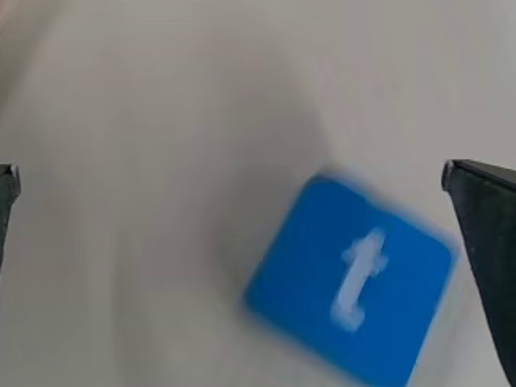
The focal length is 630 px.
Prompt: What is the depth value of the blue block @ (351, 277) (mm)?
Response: 116 mm.

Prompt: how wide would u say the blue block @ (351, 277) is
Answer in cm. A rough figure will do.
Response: 3 cm.

